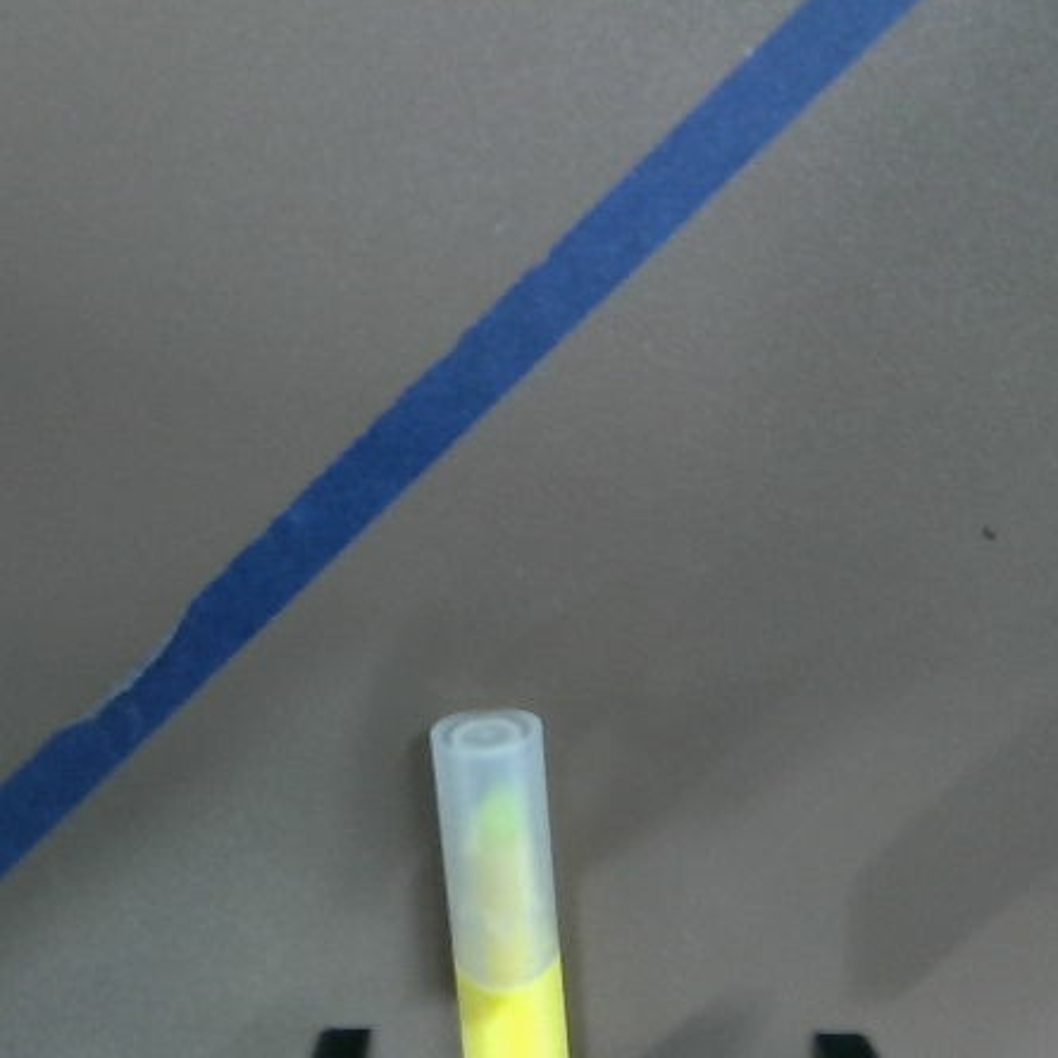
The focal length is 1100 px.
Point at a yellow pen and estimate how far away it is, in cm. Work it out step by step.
Pixel: (487, 754)
Endpoints: (445, 890), (550, 882)
Apparent span = √((550 − 445)² + (890 − 882)²) = 105 px
Actual span ≈ 1.5 cm
Depth = focal length × actual span / apparent span = 1100 × 1.5 / 105 = 15.7 cm
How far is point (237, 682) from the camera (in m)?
0.162
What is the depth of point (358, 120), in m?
0.148
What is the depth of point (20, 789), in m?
0.166
